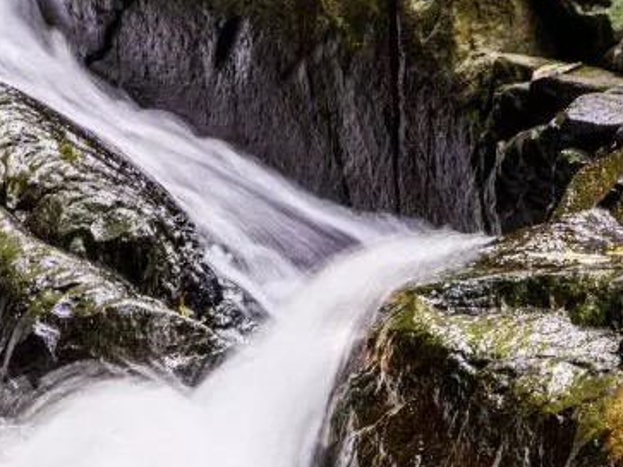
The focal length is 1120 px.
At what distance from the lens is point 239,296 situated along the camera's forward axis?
8.04 metres

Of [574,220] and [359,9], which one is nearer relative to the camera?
[574,220]

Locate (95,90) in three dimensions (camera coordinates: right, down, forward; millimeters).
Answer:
(-2240, -1482, 11387)

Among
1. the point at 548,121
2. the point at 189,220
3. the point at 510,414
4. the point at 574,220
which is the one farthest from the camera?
the point at 189,220

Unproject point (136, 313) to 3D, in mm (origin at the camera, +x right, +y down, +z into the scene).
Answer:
(-1114, 506, 7010)

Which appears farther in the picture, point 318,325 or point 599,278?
point 318,325

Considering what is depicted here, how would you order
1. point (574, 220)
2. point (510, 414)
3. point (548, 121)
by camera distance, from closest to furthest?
point (510, 414), point (574, 220), point (548, 121)

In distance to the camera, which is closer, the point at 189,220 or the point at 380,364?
the point at 380,364

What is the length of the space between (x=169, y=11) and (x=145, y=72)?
80cm

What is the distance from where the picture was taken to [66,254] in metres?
7.54

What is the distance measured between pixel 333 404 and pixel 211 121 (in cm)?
545

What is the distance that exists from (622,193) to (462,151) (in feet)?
6.48

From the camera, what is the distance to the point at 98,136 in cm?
962

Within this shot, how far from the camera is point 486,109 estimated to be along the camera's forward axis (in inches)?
305

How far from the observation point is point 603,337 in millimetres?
4814

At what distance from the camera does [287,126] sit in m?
9.76

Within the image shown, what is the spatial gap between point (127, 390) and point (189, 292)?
1.32 metres

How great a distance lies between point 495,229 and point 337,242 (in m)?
1.48

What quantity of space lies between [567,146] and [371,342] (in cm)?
219

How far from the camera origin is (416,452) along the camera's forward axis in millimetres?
5005

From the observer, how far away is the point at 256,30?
9764 millimetres

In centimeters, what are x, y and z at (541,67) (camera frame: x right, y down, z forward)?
(150, -109, 750)

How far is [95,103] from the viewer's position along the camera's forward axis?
11.1m
